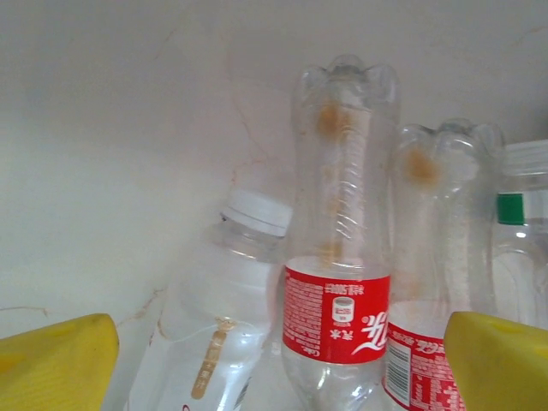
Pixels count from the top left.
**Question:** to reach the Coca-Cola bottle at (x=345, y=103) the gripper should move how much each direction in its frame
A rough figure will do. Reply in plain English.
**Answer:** To land the fingertips on the Coca-Cola bottle at (x=345, y=103), translate the gripper 4 cm right, 4 cm up and 12 cm forward.

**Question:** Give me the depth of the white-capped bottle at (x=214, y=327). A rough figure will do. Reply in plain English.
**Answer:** The white-capped bottle at (x=214, y=327) is at a depth of 17 cm.

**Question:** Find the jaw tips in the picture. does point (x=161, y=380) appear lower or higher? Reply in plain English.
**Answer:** Point (x=161, y=380) is lower in the picture.

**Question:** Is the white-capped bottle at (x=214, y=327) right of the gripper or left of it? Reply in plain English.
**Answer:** To bring the tool in line with the white-capped bottle at (x=214, y=327), nudge it left.

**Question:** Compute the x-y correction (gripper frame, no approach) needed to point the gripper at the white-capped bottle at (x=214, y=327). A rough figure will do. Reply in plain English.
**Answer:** In the gripper's frame, pointing the fingers straight at the white-capped bottle at (x=214, y=327) calls for a shift of 3 cm left and 6 cm down.

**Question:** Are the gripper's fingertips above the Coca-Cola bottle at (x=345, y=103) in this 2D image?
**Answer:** No.

